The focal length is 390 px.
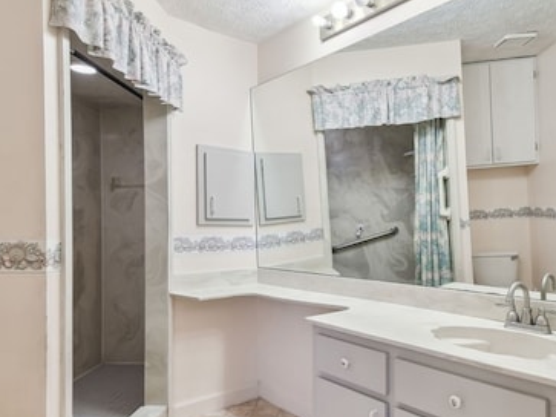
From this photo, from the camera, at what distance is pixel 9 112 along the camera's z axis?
1.51m

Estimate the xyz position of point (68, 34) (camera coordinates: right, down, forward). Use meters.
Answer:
(-0.77, -0.65, 1.59)

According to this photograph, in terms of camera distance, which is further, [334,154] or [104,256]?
[104,256]

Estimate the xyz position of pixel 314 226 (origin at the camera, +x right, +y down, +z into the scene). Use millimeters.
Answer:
(236, 111, 2335)

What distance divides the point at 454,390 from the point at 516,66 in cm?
123

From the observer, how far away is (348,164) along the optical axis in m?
2.12

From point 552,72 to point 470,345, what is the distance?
41.4 inches

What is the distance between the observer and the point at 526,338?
4.02 feet

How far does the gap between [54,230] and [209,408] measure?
1.56 metres

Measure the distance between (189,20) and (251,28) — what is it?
0.38 meters

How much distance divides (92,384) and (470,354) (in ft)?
9.47

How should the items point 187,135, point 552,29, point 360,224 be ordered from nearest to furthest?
point 552,29 < point 360,224 < point 187,135

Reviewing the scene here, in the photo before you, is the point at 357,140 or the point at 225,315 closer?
the point at 357,140

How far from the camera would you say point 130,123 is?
361 centimetres

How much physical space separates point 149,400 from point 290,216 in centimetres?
139

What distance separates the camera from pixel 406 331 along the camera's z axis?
4.35ft

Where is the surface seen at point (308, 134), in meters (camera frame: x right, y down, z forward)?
(0.20, -0.44, 2.36)

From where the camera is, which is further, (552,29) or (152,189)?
(152,189)

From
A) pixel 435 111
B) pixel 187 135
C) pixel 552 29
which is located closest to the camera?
pixel 552 29

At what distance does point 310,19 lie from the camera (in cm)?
238

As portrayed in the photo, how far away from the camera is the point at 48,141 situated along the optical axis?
150 centimetres

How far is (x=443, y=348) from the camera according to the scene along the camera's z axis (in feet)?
3.70

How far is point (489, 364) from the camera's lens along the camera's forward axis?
99 centimetres
